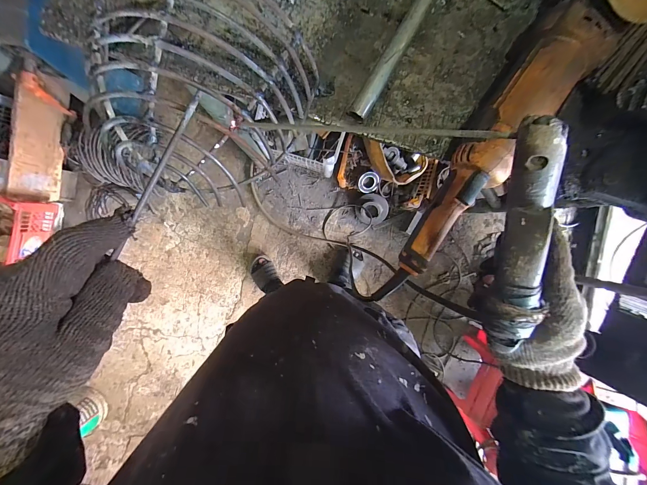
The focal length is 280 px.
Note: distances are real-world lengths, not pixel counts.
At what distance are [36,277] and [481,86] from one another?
0.457 metres

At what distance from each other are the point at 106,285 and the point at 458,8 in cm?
47.0

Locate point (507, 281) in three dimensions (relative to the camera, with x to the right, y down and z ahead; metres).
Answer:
(0.123, 0.026, 0.188)

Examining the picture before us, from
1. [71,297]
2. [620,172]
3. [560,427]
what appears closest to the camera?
[71,297]

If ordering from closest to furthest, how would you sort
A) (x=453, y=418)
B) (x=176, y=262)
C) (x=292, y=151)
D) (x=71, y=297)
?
(x=71, y=297), (x=453, y=418), (x=292, y=151), (x=176, y=262)

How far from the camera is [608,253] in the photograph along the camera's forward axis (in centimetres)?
114.8

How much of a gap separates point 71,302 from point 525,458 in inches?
16.04

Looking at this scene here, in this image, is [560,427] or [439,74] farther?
[439,74]

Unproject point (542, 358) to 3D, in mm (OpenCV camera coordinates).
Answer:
(190, 101, 244)

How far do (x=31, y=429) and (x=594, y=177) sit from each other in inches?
22.58

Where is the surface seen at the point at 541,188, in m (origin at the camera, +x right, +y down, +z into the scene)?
(0.131, -0.032, 0.169)

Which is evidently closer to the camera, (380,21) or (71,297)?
(71,297)

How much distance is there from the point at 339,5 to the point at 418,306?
115.3cm

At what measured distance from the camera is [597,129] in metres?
0.348

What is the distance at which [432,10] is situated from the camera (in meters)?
0.342

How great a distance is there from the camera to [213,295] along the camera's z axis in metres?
1.261

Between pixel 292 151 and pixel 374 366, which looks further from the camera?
pixel 292 151

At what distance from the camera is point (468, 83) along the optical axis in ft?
1.133

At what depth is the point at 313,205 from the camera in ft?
4.043

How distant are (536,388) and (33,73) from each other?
1.359 meters

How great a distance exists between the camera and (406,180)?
1.046m

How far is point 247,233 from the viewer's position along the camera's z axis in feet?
4.054

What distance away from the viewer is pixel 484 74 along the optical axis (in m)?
0.344
